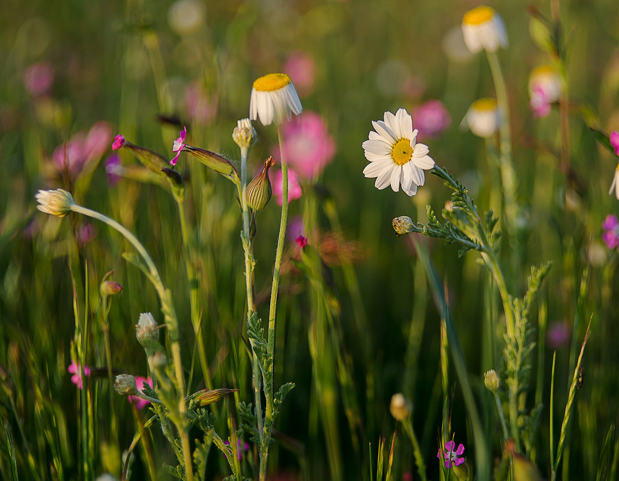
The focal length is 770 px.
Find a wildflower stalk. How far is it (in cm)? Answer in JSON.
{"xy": [272, 316], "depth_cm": 28.1}
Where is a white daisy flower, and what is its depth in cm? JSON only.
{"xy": [396, 154], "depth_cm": 29.6}
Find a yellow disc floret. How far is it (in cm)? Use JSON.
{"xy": [272, 82], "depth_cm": 28.0}
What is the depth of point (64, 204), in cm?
29.7
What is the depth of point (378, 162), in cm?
29.6
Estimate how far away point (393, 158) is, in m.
0.297
